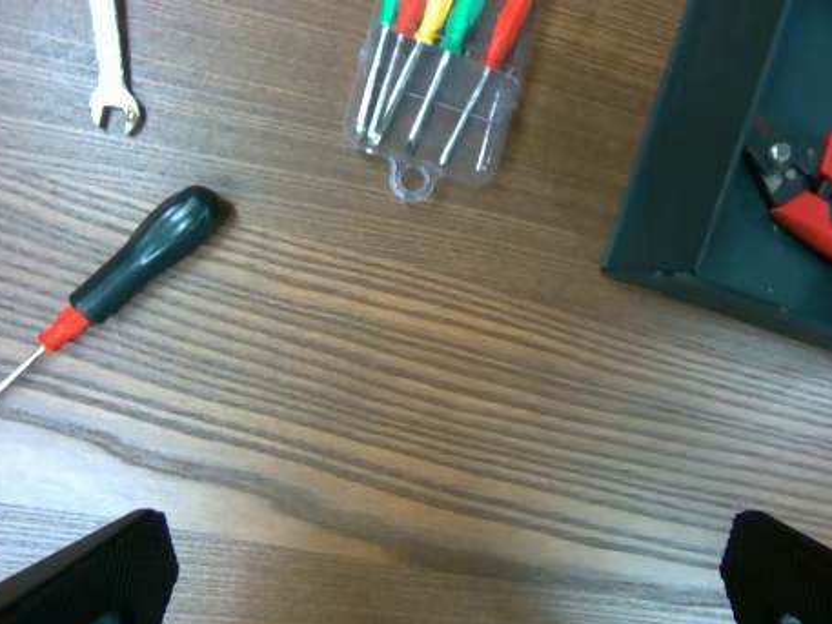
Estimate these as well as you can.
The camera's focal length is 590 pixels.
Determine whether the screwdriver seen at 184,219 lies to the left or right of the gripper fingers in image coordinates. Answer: left
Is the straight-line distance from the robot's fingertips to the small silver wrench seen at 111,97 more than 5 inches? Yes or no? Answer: yes
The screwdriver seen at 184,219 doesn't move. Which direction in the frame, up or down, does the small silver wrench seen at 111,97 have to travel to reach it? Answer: down
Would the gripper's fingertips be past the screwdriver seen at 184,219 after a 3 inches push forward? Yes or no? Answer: no
